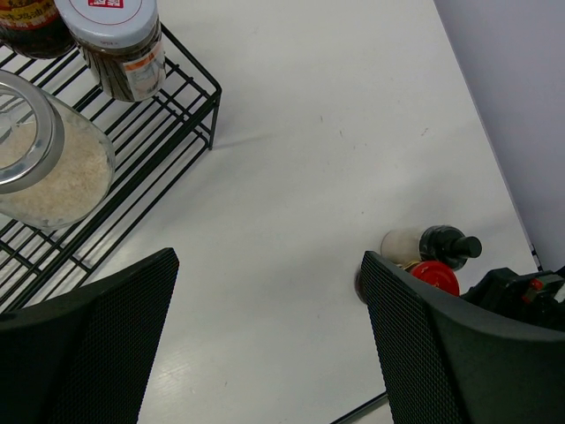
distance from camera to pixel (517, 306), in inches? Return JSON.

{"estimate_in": 10.0}

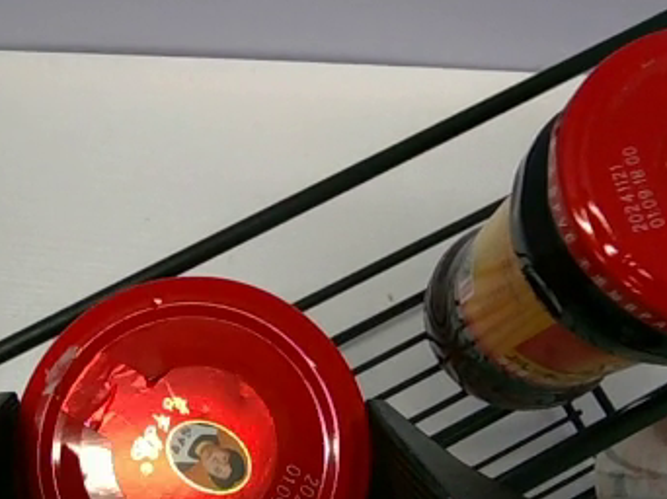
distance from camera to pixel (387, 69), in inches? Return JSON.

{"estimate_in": 18.8}

